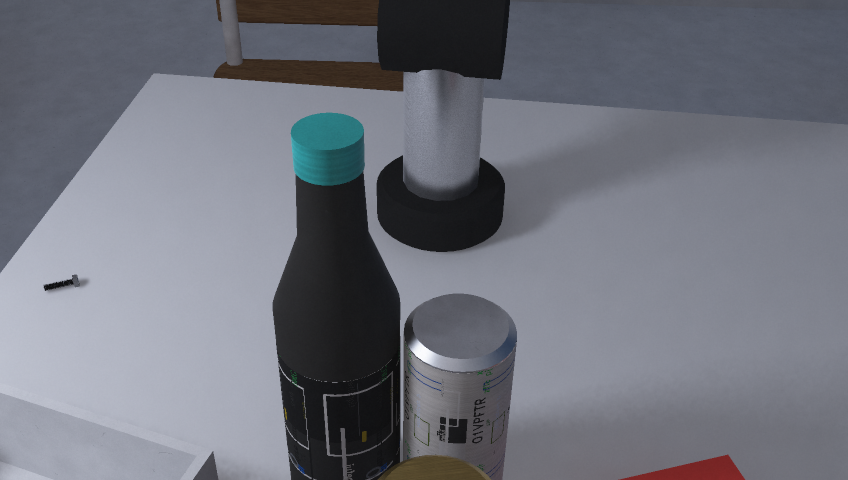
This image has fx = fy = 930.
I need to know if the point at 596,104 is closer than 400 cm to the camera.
yep
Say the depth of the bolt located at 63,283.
roughly 65.5 cm
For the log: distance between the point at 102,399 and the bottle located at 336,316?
roughly 23.7 cm
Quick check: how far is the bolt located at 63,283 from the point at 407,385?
roughly 32.5 cm
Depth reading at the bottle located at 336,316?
roughly 41.2 cm
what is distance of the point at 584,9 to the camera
roughly 299.4 cm
